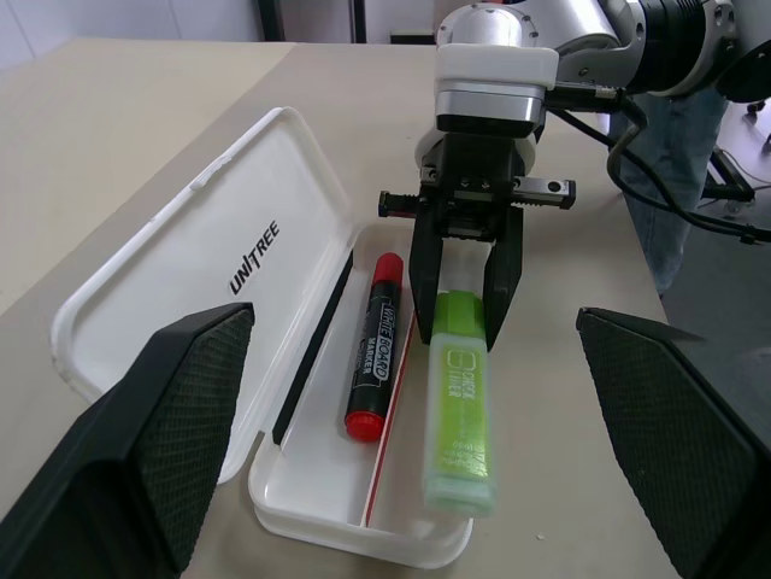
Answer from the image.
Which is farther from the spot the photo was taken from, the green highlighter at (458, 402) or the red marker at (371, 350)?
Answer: the red marker
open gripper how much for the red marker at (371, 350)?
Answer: ~1.8 cm
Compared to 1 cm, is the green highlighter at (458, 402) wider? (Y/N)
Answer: Y
